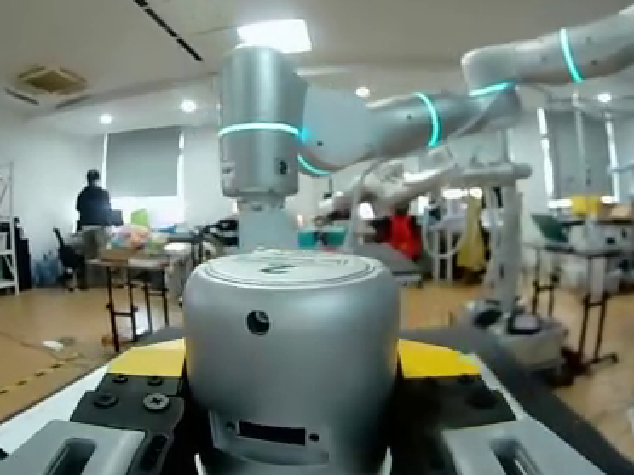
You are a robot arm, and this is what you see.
1. Give me the difference in range between pixel (x=23, y=58) and pixel (x=496, y=65), the first being farther.
1.85 meters
2. How far apart, point to point, are pixel (x=55, y=200) and pixel (x=23, y=58)?
2.63 meters
3. From the camera, how far is pixel (x=69, y=371)?
1.85 meters
4. Pixel (x=55, y=200) is how far from the camera?
4.49 meters
5. please estimate depth for pixel (x=82, y=324)
2.85 meters
6. In the actual world, pixel (x=82, y=324) is how far from pixel (x=69, y=371)?
1.16 meters
